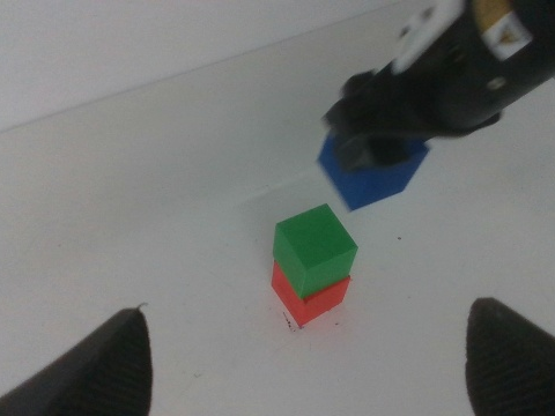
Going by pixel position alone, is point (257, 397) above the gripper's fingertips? No.
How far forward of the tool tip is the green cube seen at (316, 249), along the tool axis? Still 273 millimetres.
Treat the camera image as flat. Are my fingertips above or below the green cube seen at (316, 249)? The fingertips appear below the green cube seen at (316, 249) in the camera image.
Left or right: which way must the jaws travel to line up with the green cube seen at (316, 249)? I'm going with right.
